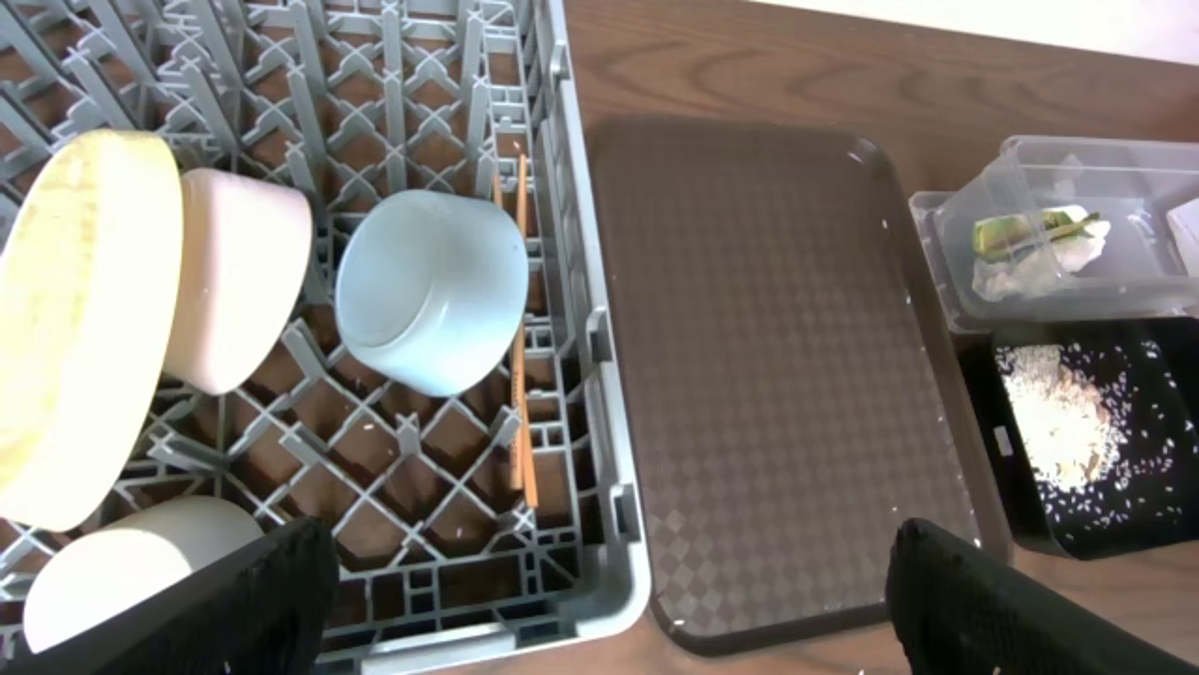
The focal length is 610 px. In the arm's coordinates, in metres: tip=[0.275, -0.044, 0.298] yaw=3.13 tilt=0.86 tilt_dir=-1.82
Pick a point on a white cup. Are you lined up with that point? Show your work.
White cup: pixel (113, 574)
Spot straight below the gripper: (468, 569)
Offset right in the picture ~ -0.146 m
Offset up in the picture ~ -0.006 m
Picture right, in the arm's axes = (cos(yaw), sin(yaw)) = (cos(3.13), sin(3.13)) = (-1.000, 0.012)
Picture up, in the arm's axes = (-sin(yaw), cos(yaw)) = (-0.012, -1.000)
Move = offset right * picture right + offset up * picture up = -0.146 * (-1.000, 0.012) + (-0.006) * (-0.012, -1.000) = (0.146, 0.004) m
Target = tip + move = (0.275, -0.044) + (0.146, 0.004) = (0.421, -0.040) m
Distance to move = sqrt(0.146**2 + 0.004**2) = 0.146 m
Lined up (within 0.02 m)? 0.146 >= 0.02, so no
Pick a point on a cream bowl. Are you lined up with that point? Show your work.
Cream bowl: pixel (236, 282)
Spot straight below the gripper: (468, 569)
Offset right in the picture ~ -0.123 m
Offset up in the picture ~ 0.122 m
Picture right, in the arm's axes = (cos(yaw), sin(yaw)) = (cos(3.13), sin(3.13)) = (-1.000, 0.012)
Picture up, in the arm's axes = (-sin(yaw), cos(yaw)) = (-0.012, -1.000)
Move = offset right * picture right + offset up * picture up = -0.123 * (-1.000, 0.012) + 0.122 * (-0.012, -1.000) = (0.122, -0.123) m
Target = tip + move = (0.275, -0.044) + (0.122, -0.123) = (0.397, -0.167) m
Distance to move = sqrt(0.122**2 + (-0.123)**2) = 0.173 m
Lined up (within 0.02 m)? 0.173 >= 0.02, so no
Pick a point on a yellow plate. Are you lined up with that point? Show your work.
Yellow plate: pixel (77, 321)
Spot straight below the gripper: (468, 569)
Offset right in the picture ~ -0.159 m
Offset up in the picture ~ 0.081 m
Picture right, in the arm's axes = (cos(yaw), sin(yaw)) = (cos(3.13), sin(3.13)) = (-1.000, 0.012)
Picture up, in the arm's axes = (-sin(yaw), cos(yaw)) = (-0.012, -1.000)
Move = offset right * picture right + offset up * picture up = -0.159 * (-1.000, 0.012) + 0.081 * (-0.012, -1.000) = (0.158, -0.083) m
Target = tip + move = (0.275, -0.044) + (0.158, -0.083) = (0.433, -0.127) m
Distance to move = sqrt(0.158**2 + (-0.083)**2) = 0.178 m
Lined up (within 0.02 m)? 0.178 >= 0.02, so no
